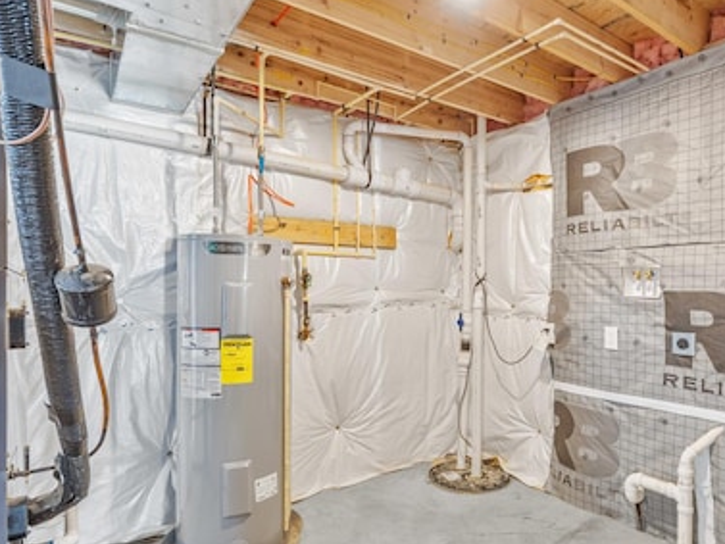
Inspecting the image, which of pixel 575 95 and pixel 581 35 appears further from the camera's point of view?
pixel 575 95

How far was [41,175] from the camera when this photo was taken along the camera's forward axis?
98cm

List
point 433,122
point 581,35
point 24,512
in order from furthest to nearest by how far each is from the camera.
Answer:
point 433,122 → point 581,35 → point 24,512

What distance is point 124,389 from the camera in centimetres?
275

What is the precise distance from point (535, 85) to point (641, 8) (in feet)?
3.08

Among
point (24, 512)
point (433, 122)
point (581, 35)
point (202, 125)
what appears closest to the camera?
point (24, 512)

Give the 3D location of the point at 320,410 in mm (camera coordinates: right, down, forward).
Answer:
(-258, 957, 3301)

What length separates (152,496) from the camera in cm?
277

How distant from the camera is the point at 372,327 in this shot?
355 centimetres

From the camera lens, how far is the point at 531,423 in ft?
10.6

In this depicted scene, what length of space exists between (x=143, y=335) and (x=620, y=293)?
2693mm

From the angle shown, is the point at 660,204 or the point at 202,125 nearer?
the point at 660,204

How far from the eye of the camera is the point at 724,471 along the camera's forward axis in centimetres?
208

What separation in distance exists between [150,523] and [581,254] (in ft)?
9.69

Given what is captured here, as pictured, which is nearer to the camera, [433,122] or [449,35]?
[449,35]

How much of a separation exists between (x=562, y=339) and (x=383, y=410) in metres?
1.41

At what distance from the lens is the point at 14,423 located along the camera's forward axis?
2.42 meters

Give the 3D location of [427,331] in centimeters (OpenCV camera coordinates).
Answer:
(55, 49, 380)

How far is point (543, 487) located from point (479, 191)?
215 centimetres

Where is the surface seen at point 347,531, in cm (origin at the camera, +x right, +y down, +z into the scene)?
(-7, 148, 267)

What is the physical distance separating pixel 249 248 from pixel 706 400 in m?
2.43

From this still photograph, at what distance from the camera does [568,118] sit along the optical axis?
3037 mm

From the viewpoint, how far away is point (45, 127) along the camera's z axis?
3.06 feet
